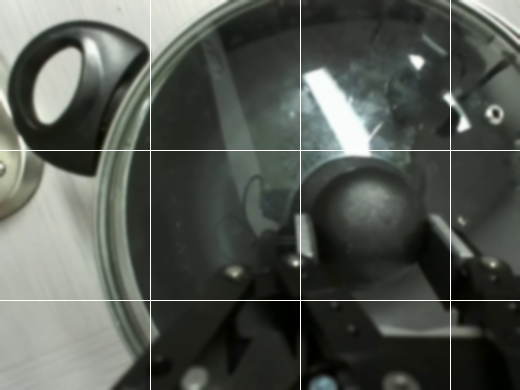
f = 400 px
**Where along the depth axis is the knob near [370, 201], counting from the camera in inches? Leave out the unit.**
5.9

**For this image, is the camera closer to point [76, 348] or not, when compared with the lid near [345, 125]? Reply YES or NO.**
NO

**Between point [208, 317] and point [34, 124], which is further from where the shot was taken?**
point [34, 124]

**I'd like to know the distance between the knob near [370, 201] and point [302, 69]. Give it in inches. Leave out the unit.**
3.6

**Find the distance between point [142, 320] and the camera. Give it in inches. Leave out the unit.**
8.2

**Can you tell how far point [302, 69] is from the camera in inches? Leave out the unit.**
8.1

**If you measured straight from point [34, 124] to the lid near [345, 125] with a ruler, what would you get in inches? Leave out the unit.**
6.6

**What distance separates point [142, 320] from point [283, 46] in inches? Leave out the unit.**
6.3

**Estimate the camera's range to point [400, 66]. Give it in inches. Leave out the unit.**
8.0

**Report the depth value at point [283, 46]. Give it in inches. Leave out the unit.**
8.2

